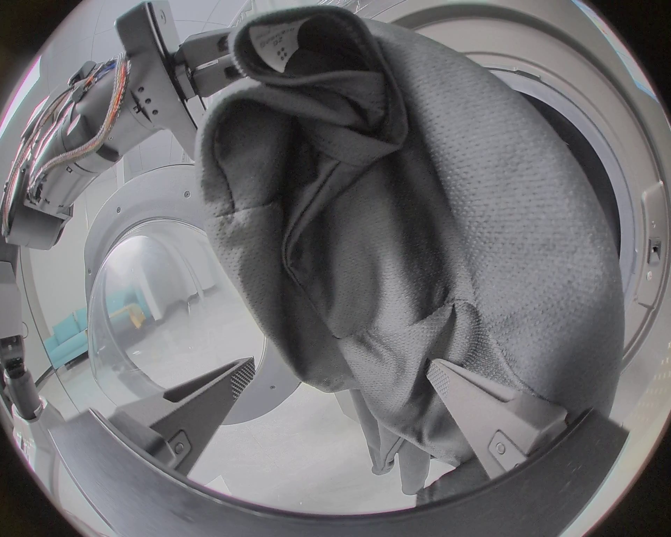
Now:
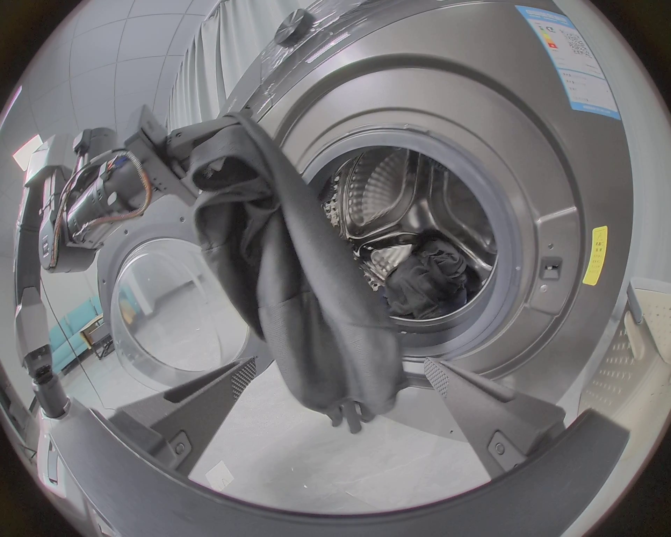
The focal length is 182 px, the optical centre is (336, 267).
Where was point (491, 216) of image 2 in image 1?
moved
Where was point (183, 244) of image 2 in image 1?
[190, 230]
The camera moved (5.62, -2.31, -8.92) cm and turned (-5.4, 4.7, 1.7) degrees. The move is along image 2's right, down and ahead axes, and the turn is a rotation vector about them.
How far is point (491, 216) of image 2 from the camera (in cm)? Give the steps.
Same point in image 1: it moved, so can't triangulate
Depth ≈ 12.6 cm
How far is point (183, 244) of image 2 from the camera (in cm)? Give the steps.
Same point in image 1: (190, 230)
Lens distortion: too large to triangulate
Depth ≈ 25.9 cm
